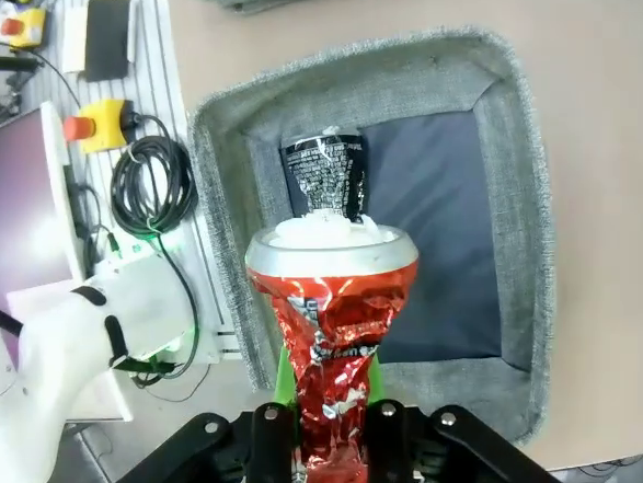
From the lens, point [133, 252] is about 56.0 centimeters away.
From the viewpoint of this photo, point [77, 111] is 58.8 centimeters away.
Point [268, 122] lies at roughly 31.1 centimeters from the camera.
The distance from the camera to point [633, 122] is 23.3 centimeters.
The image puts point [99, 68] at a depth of 50.3 centimeters.
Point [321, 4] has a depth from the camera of 29.6 centimeters.
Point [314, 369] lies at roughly 10.3 centimeters from the camera.
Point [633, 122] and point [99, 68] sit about 67.0 centimeters from each other.
